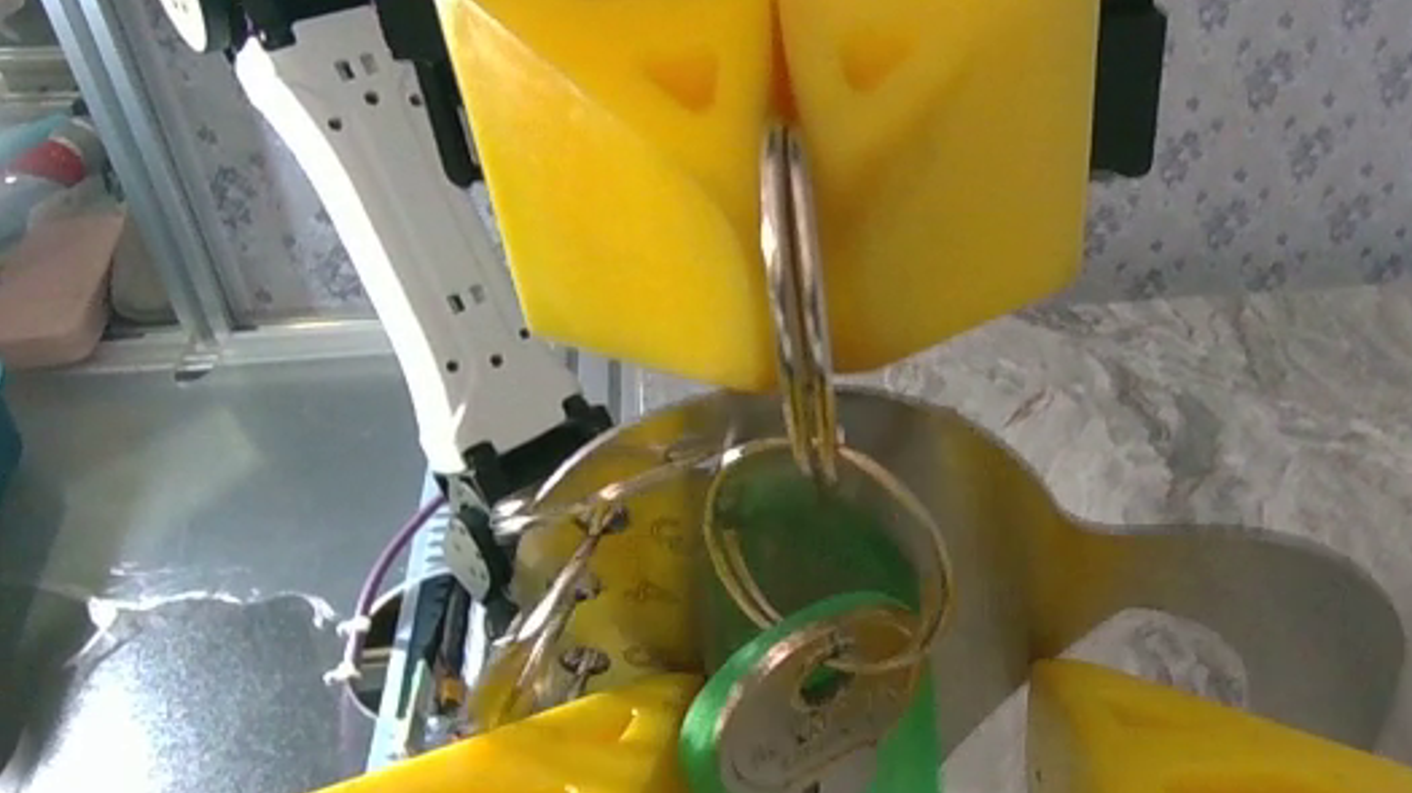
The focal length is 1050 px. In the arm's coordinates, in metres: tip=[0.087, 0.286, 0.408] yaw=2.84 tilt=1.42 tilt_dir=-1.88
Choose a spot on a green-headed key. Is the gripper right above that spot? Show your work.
Green-headed key: pixel (802, 764)
Spot straight below the gripper: (870, 718)
Gap right in the picture ≈ -0.006 m
Gap up in the picture ≈ -0.008 m
Picture right, in the arm's axes = (cos(yaw), sin(yaw)) = (cos(2.84), sin(2.84)) = (-0.955, 0.297)
Picture up, in the arm's axes = (-sin(yaw), cos(yaw)) = (-0.297, -0.955)
Move = gap right × picture right + gap up × picture up = -0.006 × (-0.955, 0.297) + (-0.008) × (-0.297, -0.955) = (0.008, 0.006) m
New position = tip + move = (0.087, 0.286) + (0.008, 0.006) = (0.095, 0.292) m
Distance to move = √(0.008² + 0.006²) = 0.010 m
Lined up (within 0.02 m)? 0.010 < 0.02, so yes
